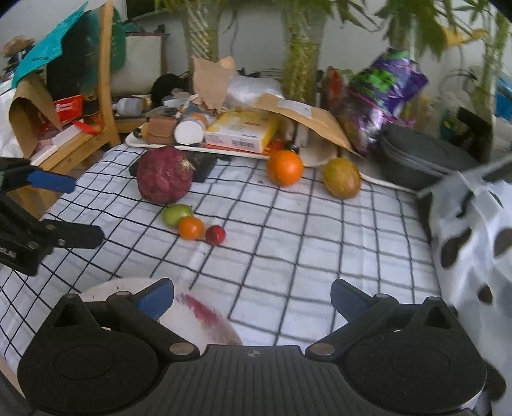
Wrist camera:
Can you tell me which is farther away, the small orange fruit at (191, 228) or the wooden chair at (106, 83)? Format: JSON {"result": "wooden chair"}
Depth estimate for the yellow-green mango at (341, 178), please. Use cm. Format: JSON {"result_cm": 29.8}
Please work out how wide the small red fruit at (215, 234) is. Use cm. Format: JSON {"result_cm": 2.3}
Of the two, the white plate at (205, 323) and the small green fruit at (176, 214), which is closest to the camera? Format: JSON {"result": "white plate"}
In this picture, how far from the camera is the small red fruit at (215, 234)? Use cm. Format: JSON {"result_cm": 26.0}
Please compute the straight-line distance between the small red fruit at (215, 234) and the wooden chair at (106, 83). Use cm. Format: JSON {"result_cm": 80.8}
